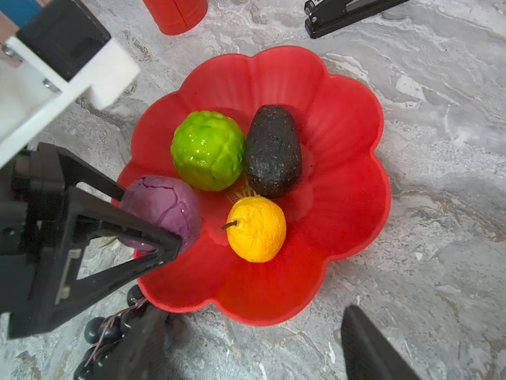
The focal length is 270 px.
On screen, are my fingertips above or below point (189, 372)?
Above.

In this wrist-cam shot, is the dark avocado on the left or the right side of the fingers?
Right.

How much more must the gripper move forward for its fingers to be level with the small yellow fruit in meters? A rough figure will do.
~0.11 metres.

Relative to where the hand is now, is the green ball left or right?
Left.

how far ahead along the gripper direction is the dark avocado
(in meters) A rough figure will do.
~0.14 metres.

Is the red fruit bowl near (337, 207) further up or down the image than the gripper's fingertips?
Up.

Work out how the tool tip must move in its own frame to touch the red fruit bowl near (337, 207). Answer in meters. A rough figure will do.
Right 0.08 metres, then down 0.05 metres, then forward 0.13 metres.

